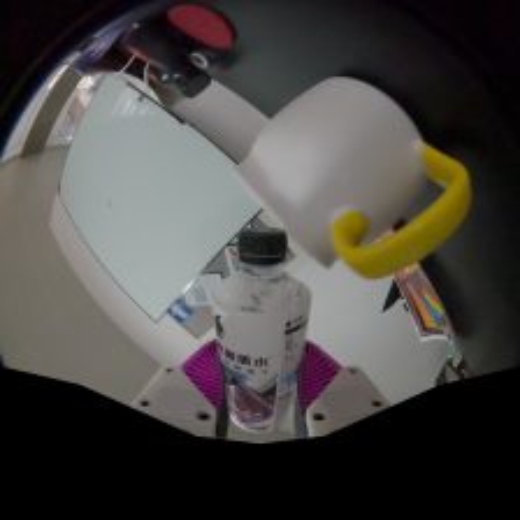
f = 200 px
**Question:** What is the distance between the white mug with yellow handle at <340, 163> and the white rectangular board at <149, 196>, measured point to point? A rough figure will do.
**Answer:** 773mm

